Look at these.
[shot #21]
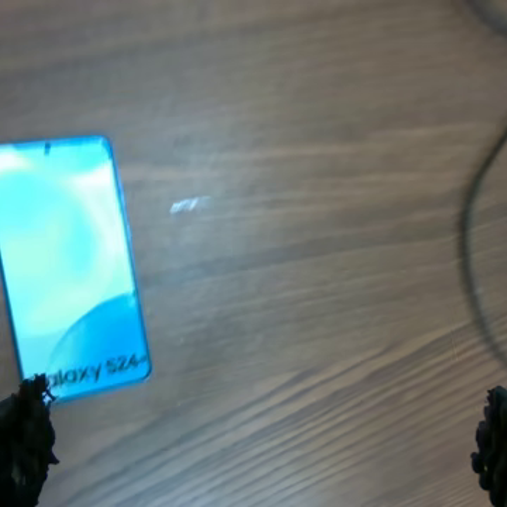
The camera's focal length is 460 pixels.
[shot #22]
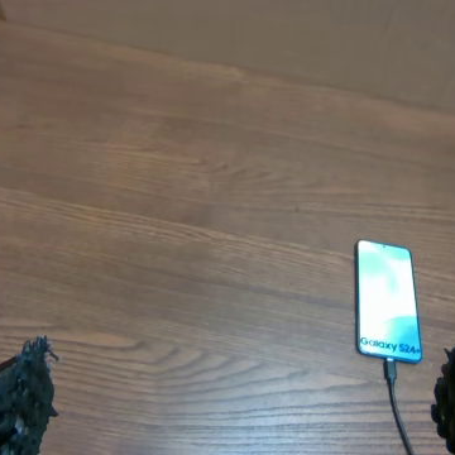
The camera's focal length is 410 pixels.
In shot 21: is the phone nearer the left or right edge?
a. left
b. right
a.

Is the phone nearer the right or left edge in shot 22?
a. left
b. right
b.

